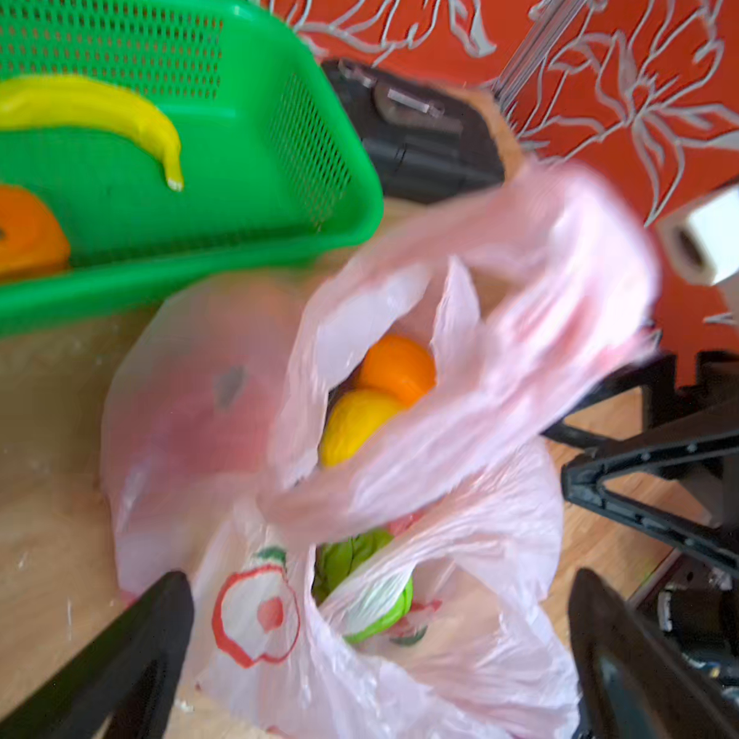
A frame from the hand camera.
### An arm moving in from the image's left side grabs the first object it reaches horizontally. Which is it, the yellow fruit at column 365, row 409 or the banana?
the banana

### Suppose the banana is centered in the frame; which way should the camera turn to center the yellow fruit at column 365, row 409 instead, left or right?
right

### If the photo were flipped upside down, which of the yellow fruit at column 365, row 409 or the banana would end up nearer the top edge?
the yellow fruit

